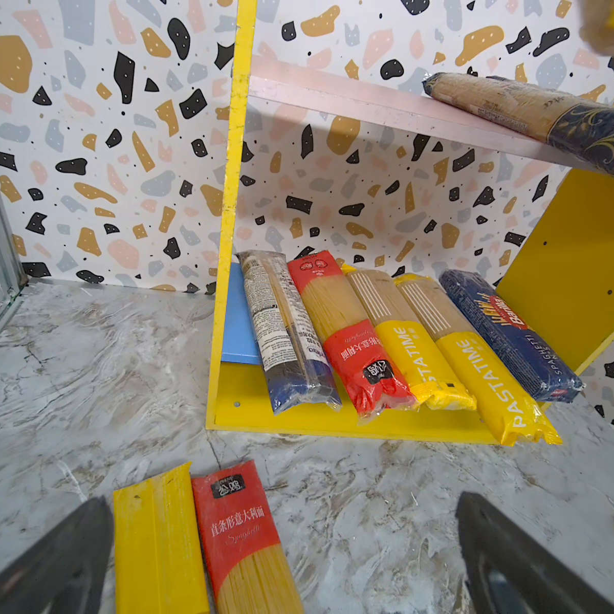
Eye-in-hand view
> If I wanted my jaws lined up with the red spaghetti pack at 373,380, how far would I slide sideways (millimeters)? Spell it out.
right ninety-nine millimetres
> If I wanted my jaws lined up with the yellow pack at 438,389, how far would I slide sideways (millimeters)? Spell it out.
right one hundred seventy-four millimetres
